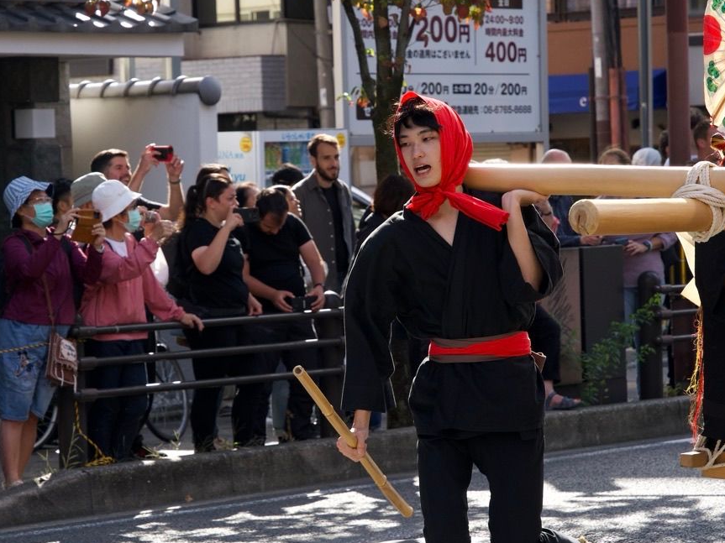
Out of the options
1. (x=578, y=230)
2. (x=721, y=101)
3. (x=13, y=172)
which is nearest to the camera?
(x=578, y=230)

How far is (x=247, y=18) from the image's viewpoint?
36890 mm

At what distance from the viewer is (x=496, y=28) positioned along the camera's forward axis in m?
19.7

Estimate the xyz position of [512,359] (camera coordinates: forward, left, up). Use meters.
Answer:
(6.36, -0.49, -0.29)

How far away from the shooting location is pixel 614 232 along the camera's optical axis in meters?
5.96

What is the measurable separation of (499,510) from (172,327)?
5.22m

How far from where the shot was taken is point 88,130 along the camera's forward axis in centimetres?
1726

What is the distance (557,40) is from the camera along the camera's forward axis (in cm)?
3622

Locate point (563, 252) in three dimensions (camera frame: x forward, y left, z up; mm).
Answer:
(13651, -1396, 134)

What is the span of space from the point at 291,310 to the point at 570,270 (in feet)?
7.89

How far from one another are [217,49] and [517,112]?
18.1 metres

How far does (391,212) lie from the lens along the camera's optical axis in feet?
34.6

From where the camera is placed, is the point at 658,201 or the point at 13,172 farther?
the point at 13,172

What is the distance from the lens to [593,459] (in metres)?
12.2

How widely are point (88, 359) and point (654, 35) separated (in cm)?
2606

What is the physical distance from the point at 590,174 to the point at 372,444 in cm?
611

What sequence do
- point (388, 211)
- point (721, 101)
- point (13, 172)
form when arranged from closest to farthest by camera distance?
1. point (721, 101)
2. point (388, 211)
3. point (13, 172)

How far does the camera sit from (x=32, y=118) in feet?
51.2

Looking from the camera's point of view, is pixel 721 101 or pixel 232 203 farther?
pixel 232 203

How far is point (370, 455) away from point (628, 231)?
628 centimetres

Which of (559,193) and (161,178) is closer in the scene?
(559,193)

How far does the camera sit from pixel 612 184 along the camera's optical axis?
6362 mm

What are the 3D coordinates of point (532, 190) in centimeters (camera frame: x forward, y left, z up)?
(634, -55, 26)
